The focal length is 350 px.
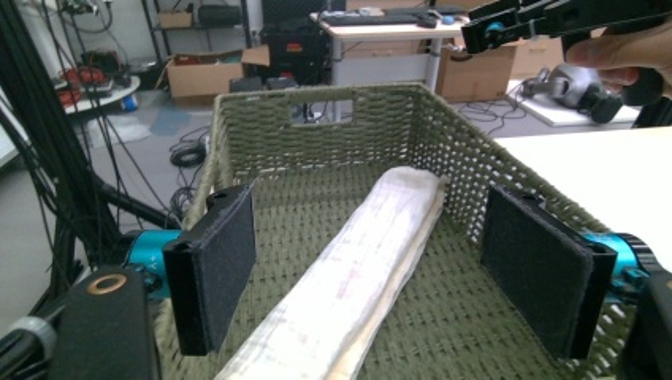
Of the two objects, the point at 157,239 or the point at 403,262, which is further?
the point at 403,262

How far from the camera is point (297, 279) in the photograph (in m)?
0.323

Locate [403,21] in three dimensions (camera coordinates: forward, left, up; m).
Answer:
(1.604, -0.313, 0.791)

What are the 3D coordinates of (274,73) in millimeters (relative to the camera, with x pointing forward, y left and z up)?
(2740, 489, 929)

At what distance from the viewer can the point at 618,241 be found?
0.249ft

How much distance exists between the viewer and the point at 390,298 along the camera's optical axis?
29.4 cm

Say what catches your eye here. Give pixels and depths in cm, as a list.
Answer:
- towel [365, 262]: 30.6 cm

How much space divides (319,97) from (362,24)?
132.7 centimetres

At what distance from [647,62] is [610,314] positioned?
17.2cm

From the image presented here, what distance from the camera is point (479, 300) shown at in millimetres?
304

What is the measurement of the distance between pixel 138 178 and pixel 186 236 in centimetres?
191.3

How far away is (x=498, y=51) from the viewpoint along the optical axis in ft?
7.688

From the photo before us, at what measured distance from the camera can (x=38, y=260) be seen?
1.348m

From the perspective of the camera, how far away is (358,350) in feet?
0.833

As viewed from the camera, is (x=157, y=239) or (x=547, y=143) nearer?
(x=157, y=239)

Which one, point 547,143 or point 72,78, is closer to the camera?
point 547,143

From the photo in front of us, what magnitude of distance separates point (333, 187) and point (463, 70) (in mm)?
2289

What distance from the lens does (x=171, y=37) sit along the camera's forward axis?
2.736 meters
